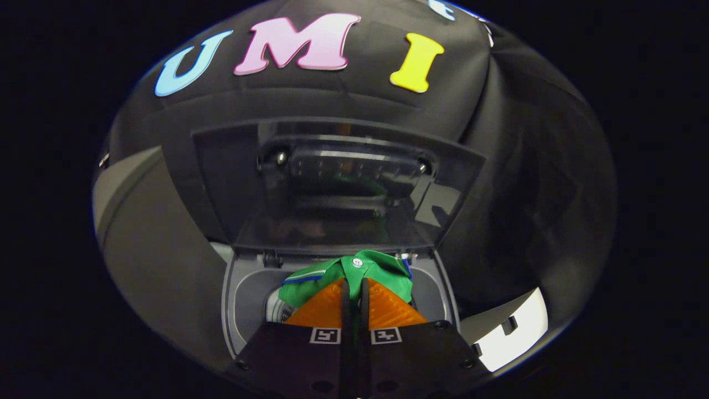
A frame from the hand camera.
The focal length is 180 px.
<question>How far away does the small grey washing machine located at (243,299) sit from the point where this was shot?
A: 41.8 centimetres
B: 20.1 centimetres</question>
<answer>B</answer>
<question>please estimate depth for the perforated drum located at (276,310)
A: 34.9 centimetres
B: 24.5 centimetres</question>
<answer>B</answer>
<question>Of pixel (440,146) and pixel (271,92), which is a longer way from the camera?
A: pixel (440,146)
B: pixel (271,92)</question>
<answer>B</answer>
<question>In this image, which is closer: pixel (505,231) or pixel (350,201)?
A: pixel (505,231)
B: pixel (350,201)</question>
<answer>B</answer>
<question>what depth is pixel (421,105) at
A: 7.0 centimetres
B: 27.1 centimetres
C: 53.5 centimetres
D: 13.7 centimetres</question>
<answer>C</answer>
